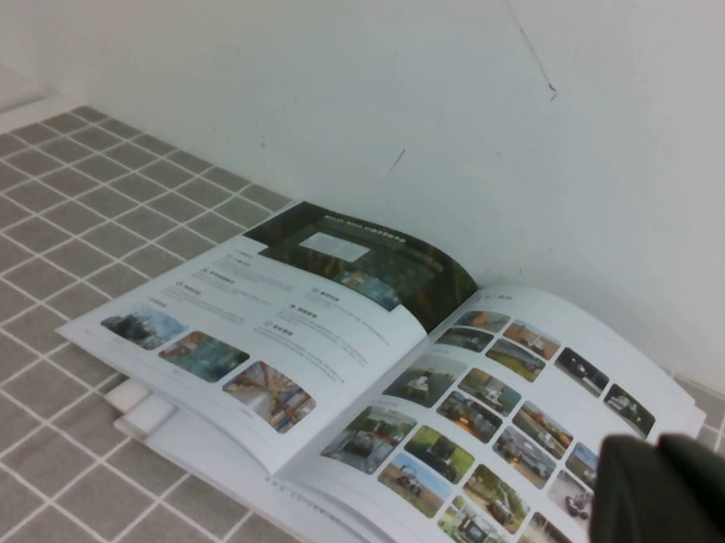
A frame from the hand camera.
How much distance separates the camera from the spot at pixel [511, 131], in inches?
23.8 in.
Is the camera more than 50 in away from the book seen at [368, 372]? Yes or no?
No.
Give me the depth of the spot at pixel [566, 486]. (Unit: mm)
482 mm.
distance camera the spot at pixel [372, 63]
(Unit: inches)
25.1 in.
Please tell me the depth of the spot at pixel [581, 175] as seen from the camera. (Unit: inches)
23.4 in.
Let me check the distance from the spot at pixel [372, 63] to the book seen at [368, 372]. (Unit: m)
0.266 m.
